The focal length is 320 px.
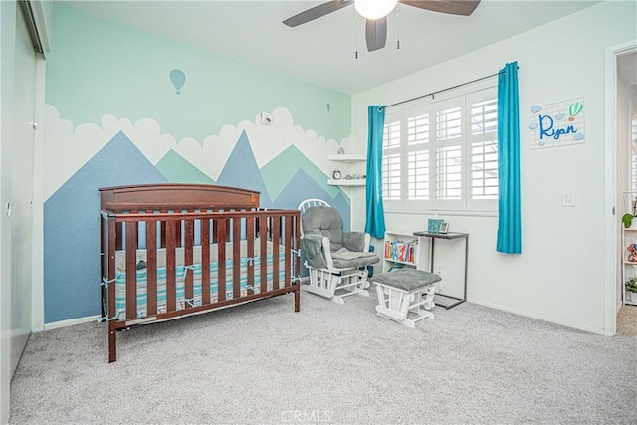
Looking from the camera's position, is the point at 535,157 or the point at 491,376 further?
the point at 535,157

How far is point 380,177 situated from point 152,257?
2652 mm

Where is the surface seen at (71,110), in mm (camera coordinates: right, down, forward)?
(-1862, -764, 2406)

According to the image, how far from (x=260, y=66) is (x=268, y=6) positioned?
1.07m

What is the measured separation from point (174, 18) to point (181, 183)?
1.32 metres

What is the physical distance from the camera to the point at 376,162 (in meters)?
3.83

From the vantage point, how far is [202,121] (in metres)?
3.03

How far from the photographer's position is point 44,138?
2309 millimetres

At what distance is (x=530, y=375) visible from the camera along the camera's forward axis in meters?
1.74

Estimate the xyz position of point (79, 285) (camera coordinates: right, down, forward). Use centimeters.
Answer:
(-185, 56, 247)

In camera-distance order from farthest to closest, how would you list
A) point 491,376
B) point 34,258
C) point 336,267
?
point 336,267
point 34,258
point 491,376

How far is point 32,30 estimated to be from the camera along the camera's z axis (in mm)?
1940

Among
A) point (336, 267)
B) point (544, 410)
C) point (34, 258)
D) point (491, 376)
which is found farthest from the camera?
point (336, 267)

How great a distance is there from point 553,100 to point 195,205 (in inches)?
122

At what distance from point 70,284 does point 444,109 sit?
12.1 ft

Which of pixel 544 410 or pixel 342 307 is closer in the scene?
pixel 544 410

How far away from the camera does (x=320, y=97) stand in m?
3.98

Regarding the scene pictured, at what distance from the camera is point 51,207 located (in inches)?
92.6

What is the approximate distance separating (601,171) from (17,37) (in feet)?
12.2

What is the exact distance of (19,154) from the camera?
6.16ft

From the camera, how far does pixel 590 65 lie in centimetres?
236

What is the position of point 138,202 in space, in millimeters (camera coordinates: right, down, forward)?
(-1442, -80, 2564)
